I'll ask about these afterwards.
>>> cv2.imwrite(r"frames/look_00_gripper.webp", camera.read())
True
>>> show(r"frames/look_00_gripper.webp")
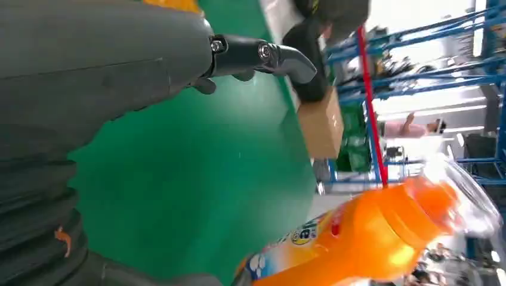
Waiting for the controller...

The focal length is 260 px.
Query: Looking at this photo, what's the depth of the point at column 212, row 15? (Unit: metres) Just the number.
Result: 0.549
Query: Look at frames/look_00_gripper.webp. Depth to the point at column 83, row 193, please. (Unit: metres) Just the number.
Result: 0.299
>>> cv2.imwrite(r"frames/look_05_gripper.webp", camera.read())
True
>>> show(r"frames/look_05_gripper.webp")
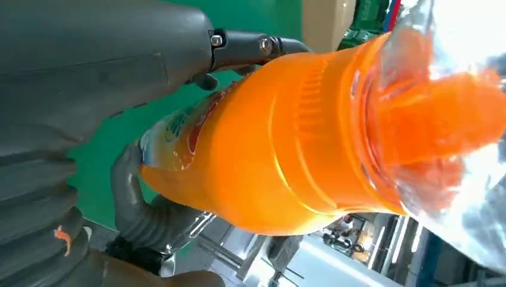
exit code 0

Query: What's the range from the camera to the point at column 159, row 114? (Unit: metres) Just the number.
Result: 0.461
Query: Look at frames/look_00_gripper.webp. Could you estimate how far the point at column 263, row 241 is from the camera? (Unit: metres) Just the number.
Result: 0.671
